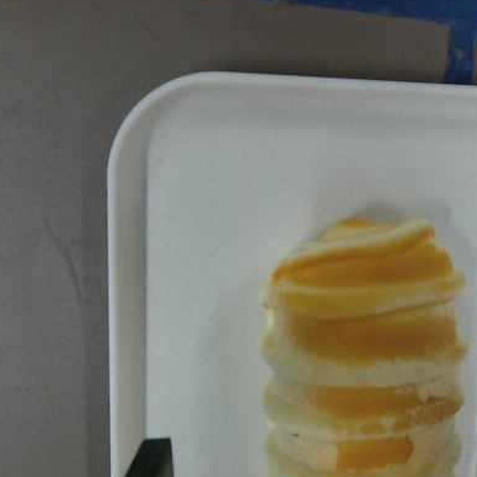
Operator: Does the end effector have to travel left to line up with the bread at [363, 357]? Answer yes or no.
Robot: No
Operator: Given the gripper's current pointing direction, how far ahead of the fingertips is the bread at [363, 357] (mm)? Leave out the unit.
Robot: 9
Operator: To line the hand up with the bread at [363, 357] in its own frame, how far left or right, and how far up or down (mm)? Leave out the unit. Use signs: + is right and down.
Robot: [12, -25]
